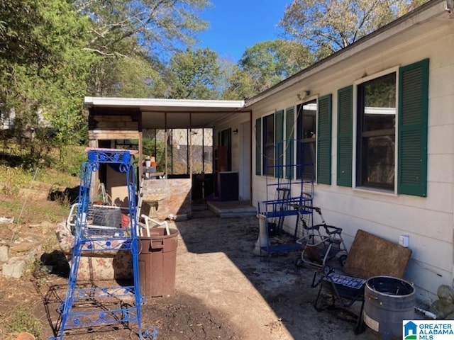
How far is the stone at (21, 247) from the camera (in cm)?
432.4
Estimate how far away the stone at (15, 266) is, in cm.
381.5
